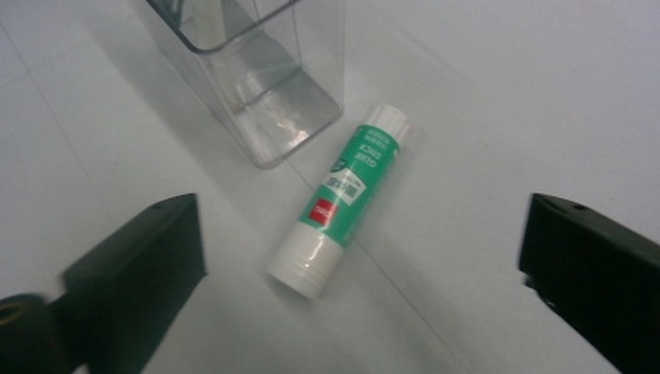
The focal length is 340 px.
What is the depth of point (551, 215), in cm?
8.0
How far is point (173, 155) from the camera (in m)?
0.19
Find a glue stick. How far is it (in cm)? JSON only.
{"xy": [340, 200], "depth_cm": 14.7}
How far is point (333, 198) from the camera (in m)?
0.15
